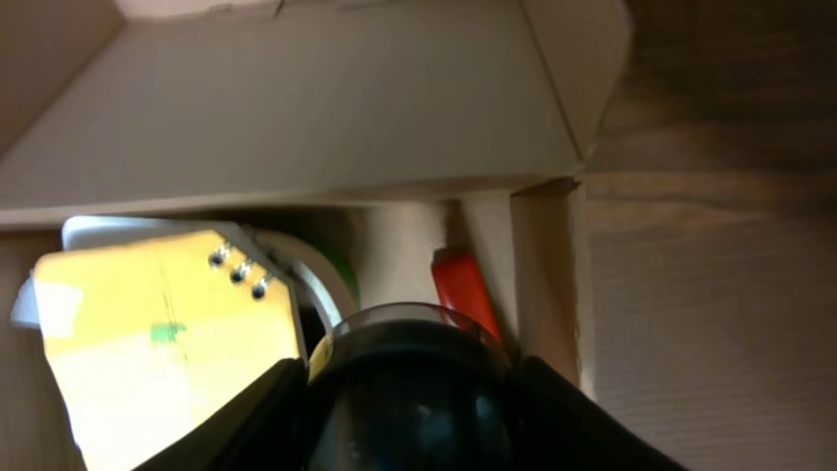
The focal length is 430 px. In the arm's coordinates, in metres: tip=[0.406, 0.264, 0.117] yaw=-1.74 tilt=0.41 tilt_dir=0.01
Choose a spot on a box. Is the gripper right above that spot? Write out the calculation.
Box: at (402, 111)
Going straight down, the gripper lands at: (413, 389)
Error right in the image ≈ -0.009 m
Error up in the image ≈ 0.074 m
Image right, in the arm's axes = (cos(yaw), sin(yaw)) = (cos(-1.74), sin(-1.74)) = (-0.168, -0.986)
Image up, in the arm's axes = (-sin(yaw), cos(yaw)) = (0.986, -0.168)
Move = error right × image right + error up × image up = -0.009 × (-0.168, -0.986) + 0.074 × (0.986, -0.168) = (0.074, -0.004) m
Target = tip + move = (0.406, 0.264) + (0.074, -0.004) = (0.480, 0.260) m
Length of the move = √(0.074² + (-0.004)²) = 0.074 m
Lined up (within 0.02 m)? 0.074 ≥ 0.02, so no
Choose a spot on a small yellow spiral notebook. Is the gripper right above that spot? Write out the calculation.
Small yellow spiral notebook: at (170, 326)
Going straight down, the gripper lands at: (413, 389)
Error right in the image ≈ -0.075 m
Error up in the image ≈ 0.005 m
Image right, in the arm's axes = (cos(yaw), sin(yaw)) = (cos(-1.74), sin(-1.74)) = (-0.168, -0.986)
Image up, in the arm's axes = (-sin(yaw), cos(yaw)) = (0.986, -0.168)
Move = error right × image right + error up × image up = -0.075 × (-0.168, -0.986) + 0.005 × (0.986, -0.168) = (0.018, 0.073) m
Target = tip + move = (0.406, 0.264) + (0.018, 0.073) = (0.424, 0.337) m
Length of the move = √(0.018² + 0.073²) = 0.075 m
Lined up (within 0.02 m)? 0.075 ≥ 0.02, so no
